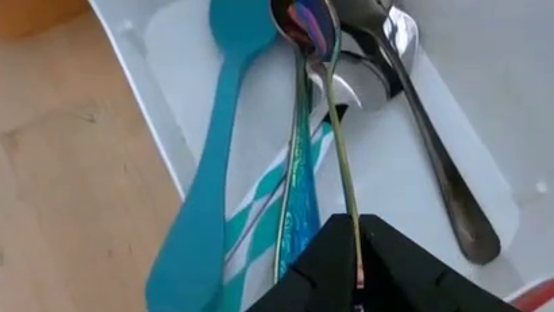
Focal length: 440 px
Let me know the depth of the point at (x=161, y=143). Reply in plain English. Maybe 14.0 cm.
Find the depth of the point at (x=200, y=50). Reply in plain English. Somewhere near 20.6 cm.
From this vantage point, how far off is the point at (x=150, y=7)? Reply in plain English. Roughly 20.1 cm from the viewpoint.
